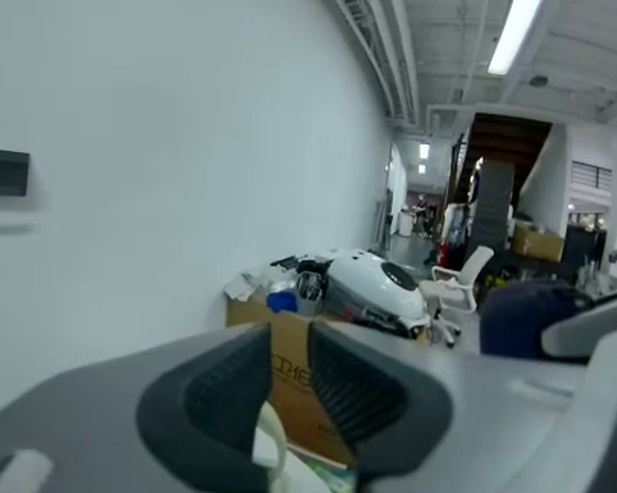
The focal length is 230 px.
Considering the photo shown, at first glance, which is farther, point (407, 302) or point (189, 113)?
point (407, 302)

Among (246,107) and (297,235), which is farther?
(297,235)

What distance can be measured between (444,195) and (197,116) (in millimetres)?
4488

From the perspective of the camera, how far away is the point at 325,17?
111.2 cm

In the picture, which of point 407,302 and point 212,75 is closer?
point 212,75

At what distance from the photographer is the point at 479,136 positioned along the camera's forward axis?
2859mm

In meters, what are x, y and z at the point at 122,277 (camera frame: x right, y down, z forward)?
(-0.539, 0.111, 0.554)

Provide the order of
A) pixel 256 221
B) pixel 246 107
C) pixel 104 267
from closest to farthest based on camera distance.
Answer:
1. pixel 104 267
2. pixel 246 107
3. pixel 256 221

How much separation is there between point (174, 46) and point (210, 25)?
191mm

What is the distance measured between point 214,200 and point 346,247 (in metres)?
1.812

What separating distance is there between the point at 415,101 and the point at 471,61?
0.878 m

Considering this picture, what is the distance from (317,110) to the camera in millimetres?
1300

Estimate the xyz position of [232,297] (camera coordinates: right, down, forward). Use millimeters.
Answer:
(-307, 215, 907)

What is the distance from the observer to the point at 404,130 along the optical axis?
11.716ft

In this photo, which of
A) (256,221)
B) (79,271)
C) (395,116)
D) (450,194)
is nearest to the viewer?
(79,271)

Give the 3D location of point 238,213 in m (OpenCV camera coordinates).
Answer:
(-0.295, -0.135, 0.927)

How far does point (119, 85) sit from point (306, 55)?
1090 mm

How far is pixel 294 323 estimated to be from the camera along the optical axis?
0.830 metres

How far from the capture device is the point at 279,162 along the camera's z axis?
3.574 ft

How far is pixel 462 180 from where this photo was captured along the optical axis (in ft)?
11.776

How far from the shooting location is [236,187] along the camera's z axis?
34.79 inches

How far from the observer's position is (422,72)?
2224 mm

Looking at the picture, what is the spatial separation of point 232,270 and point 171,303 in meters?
0.307
